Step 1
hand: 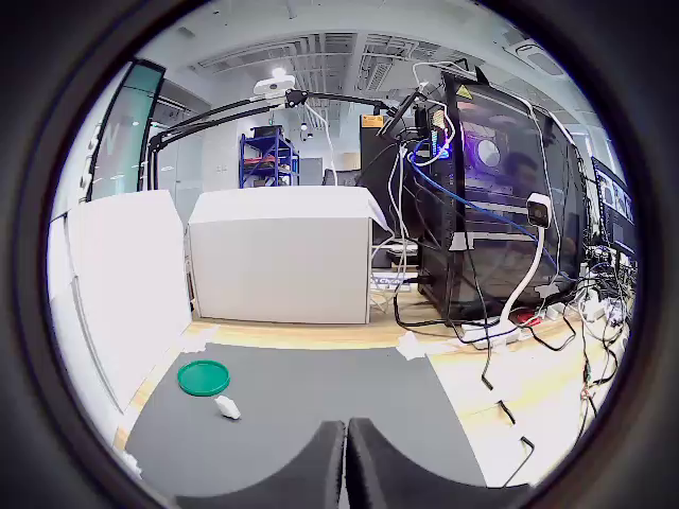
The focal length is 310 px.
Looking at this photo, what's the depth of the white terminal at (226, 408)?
265 mm.
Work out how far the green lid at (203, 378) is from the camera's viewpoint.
340 mm.
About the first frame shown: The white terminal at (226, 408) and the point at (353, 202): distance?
392 mm.
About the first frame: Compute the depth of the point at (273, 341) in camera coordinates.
473 mm.
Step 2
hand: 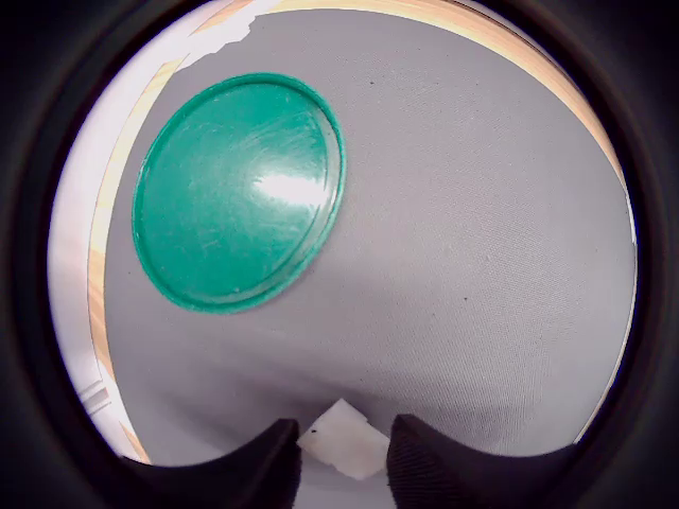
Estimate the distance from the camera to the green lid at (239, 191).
86 mm.
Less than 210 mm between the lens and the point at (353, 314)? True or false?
True.
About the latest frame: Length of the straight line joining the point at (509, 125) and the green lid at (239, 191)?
101 mm.
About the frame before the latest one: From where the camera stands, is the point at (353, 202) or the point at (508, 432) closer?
The point at (508, 432).
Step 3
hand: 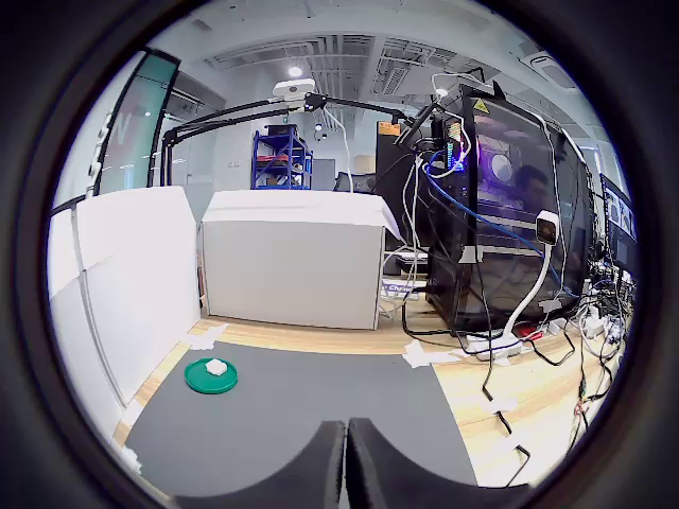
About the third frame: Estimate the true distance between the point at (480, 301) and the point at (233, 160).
4928 mm.
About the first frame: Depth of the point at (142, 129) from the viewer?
2023 mm.
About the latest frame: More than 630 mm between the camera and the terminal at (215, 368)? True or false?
False.
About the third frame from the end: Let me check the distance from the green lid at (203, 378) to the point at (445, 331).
407 mm.
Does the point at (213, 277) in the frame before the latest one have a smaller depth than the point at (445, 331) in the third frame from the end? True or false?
True.
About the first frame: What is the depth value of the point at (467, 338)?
445 mm.
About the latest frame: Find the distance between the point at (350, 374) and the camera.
401 mm.
